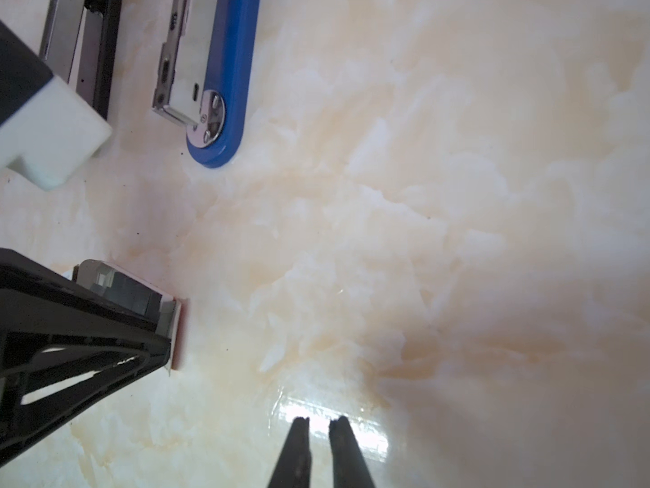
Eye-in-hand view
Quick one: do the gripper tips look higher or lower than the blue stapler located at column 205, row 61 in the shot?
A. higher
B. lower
B.
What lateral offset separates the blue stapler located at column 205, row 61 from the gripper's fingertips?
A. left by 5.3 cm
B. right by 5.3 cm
A.
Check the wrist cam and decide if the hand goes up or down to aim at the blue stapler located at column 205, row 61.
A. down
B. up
B.
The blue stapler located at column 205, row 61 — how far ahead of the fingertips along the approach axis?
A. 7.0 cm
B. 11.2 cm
B.
